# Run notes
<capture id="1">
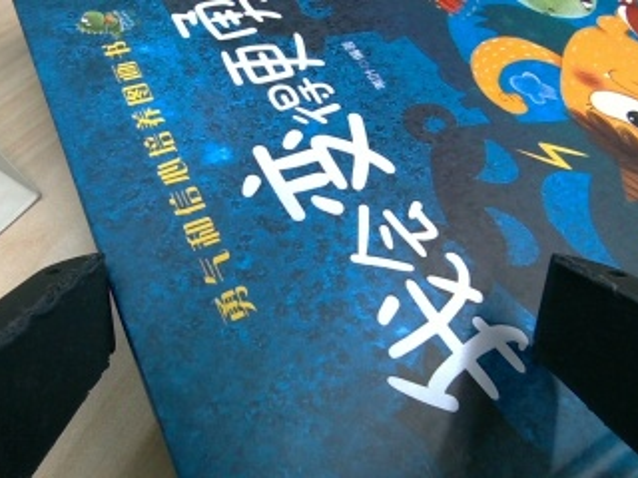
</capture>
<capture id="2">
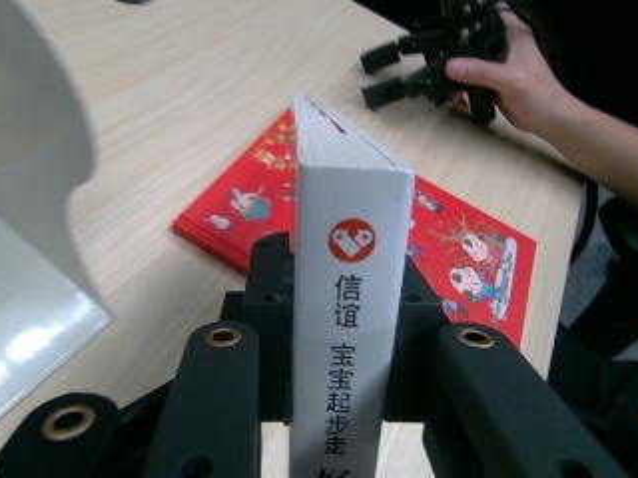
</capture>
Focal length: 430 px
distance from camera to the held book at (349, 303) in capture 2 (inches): 2.8
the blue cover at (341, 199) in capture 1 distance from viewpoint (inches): 4.1
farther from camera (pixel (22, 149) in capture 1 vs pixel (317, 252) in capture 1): pixel (22, 149) in capture 1
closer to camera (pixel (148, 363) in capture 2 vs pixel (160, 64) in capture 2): pixel (148, 363) in capture 2
